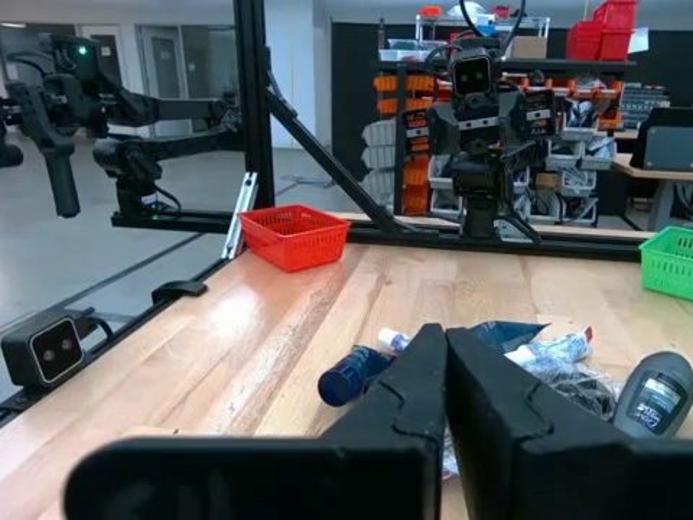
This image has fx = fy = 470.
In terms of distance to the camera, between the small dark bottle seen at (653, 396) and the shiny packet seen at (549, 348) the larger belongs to the shiny packet.
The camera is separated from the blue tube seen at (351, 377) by 0.359 meters.
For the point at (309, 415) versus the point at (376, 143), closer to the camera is the point at (309, 415).
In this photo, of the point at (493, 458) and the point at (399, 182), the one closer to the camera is the point at (493, 458).
